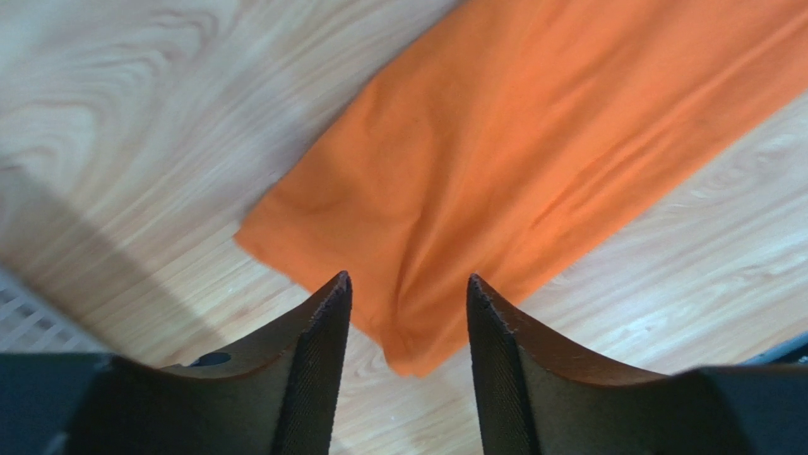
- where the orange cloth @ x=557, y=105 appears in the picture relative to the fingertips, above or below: above
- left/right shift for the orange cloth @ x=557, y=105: 8 cm right
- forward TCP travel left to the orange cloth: 11 cm
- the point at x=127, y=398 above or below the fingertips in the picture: below
